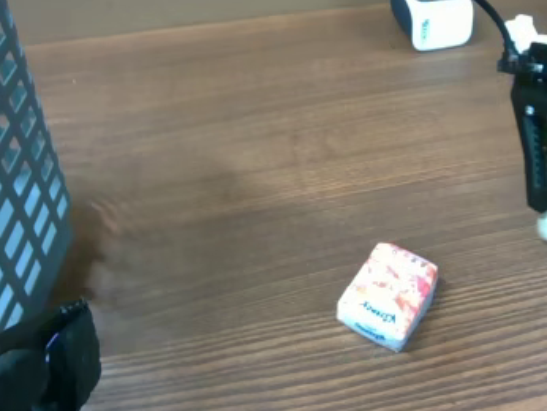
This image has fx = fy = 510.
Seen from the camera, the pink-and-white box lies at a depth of 15.6 inches.
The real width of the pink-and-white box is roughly 2.3 inches.
